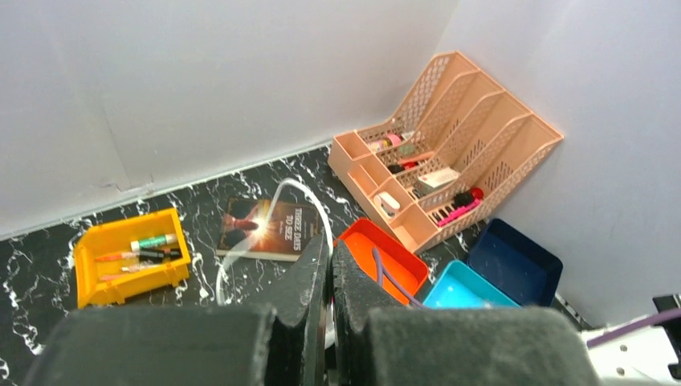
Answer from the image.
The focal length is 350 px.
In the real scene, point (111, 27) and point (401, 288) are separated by 0.67 m, point to point.
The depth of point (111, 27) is 0.50 m.
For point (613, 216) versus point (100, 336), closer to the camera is point (100, 336).
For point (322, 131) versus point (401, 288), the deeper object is point (322, 131).
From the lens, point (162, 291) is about 0.62 m away.
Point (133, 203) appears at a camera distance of 0.72 m.
